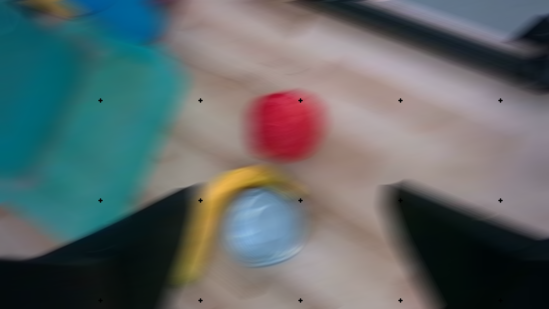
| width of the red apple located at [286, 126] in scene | 0.074 metres. |
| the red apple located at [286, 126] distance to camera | 0.276 metres. |
